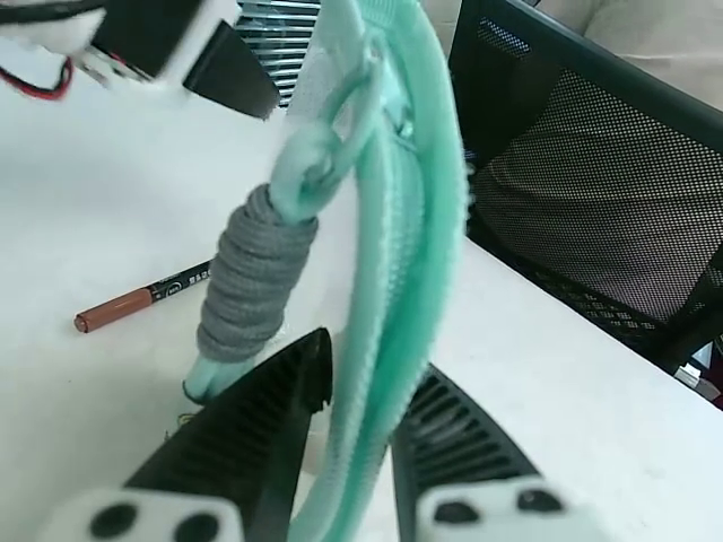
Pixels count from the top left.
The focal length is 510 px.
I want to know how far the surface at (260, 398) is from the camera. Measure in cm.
About 10.3cm.
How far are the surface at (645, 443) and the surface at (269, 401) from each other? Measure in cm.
About 29.9cm.
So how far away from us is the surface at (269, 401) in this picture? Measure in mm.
About 102mm.
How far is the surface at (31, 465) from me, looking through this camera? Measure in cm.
About 19.8cm.
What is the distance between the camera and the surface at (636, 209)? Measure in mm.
About 617mm.
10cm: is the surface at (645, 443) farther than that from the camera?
Yes.
